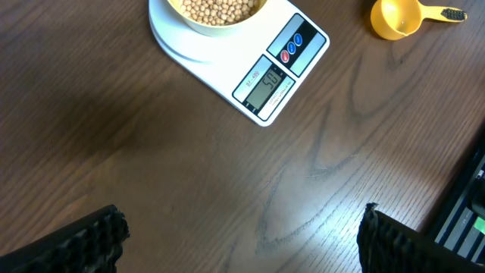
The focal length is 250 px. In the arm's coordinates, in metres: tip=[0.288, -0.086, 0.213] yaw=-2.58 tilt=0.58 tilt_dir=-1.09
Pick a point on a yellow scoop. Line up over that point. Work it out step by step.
Yellow scoop: pixel (398, 15)
Going straight down, the gripper lands at: (234, 184)
Offset right in the picture ≈ 0.222 m
Offset up in the picture ≈ 0.233 m
Picture right, in the arm's axes = (cos(yaw), sin(yaw)) = (cos(-2.58), sin(-2.58)) = (-0.846, -0.533)
Picture up, in the arm's axes = (-sin(yaw), cos(yaw)) = (0.533, -0.846)
Move = offset right · picture right + offset up · picture up = 0.222 · (-0.846, -0.533) + 0.233 · (0.533, -0.846) = (-0.064, -0.315) m
Goal = tip + move = (0.288, -0.086) + (-0.064, -0.315) = (0.224, -0.401) m
Distance to move = √((-0.064)² + (-0.315)²) = 0.321 m
Lined up before the move (within 0.02 m)? 0.321 ≥ 0.02, so no
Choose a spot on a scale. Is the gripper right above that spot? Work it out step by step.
Scale: pixel (253, 64)
Going straight down, the gripper lands at: (234, 184)
Offset right in the picture ≈ 0.020 m
Offset up in the picture ≈ 0.149 m
Picture right, in the arm's axes = (cos(yaw), sin(yaw)) = (cos(-2.58), sin(-2.58)) = (-0.846, -0.533)
Picture up, in the arm's axes = (-sin(yaw), cos(yaw)) = (0.533, -0.846)
Move = offset right · picture right + offset up · picture up = 0.020 · (-0.846, -0.533) + 0.149 · (0.533, -0.846) = (0.062, -0.137) m
Goal = tip + move = (0.288, -0.086) + (0.062, -0.137) = (0.350, -0.223) m
Distance to move = √(0.062² + (-0.137)²) = 0.150 m
Lined up (within 0.02 m)? 0.150 ≥ 0.02, so no
